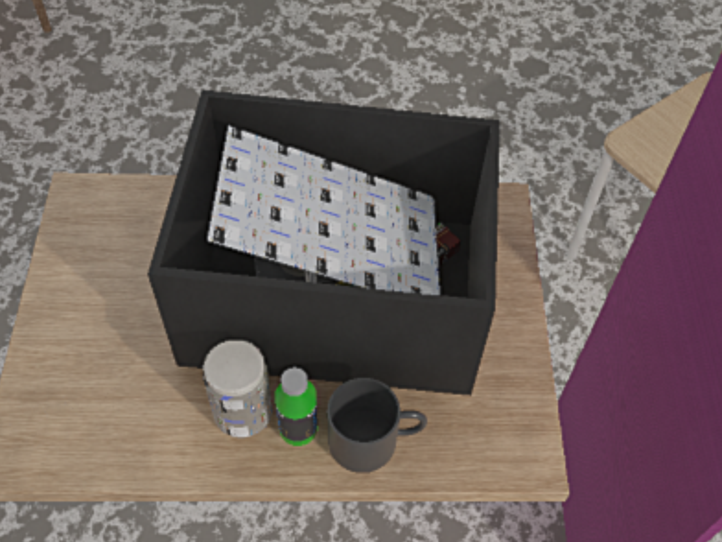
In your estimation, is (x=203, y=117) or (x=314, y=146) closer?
(x=203, y=117)

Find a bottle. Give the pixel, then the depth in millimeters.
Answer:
[297,408], 1047 millimeters

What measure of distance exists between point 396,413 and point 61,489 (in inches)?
16.68

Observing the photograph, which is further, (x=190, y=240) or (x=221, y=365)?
(x=190, y=240)

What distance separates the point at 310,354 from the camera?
44.41 inches

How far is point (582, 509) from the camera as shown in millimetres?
1826

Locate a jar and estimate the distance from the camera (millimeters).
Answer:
(238, 388), 1031 millimeters

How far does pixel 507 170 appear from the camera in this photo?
8.467ft

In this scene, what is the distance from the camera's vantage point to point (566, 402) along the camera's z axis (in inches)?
78.02

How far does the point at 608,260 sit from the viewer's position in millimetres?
2402

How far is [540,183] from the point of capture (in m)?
2.556

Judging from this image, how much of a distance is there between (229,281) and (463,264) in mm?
417

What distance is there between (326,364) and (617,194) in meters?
1.644

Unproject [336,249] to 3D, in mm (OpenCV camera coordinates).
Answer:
(-30, -26, 1080)

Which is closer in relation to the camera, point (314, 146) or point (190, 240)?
point (190, 240)

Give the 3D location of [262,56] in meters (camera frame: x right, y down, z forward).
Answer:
(-0.314, -0.686, 2.828)

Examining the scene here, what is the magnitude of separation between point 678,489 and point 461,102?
5.512 ft

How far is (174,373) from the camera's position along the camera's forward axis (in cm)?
118.6

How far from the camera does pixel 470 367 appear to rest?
3.648 ft

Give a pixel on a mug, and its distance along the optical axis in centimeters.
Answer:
[367, 421], 114.7 centimeters
